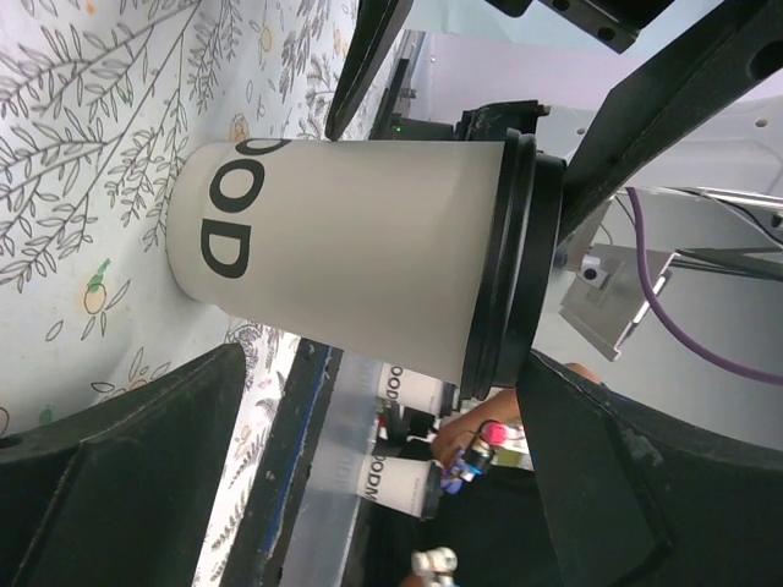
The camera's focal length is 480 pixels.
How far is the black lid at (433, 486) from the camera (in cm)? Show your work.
Physical size ≈ 8.2 cm
Edges: (430, 518), (436, 462)
Size in pixels = √((436 - 430)² + (518 - 462)²) = 56 px
Depth = focal length × physical size / size in pixels = 480 × 8.2 / 56 = 70.3 cm
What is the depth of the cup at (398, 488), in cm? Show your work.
Physical size ≈ 7.4 cm
Edges: (393, 507), (407, 459)
Size in pixels = √((407 - 393)² + (507 - 459)²) = 50 px
Depth = focal length × physical size / size in pixels = 480 × 7.4 / 50 = 71.0 cm
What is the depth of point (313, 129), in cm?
27.3
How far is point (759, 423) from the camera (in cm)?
219.0
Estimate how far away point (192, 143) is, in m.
0.16
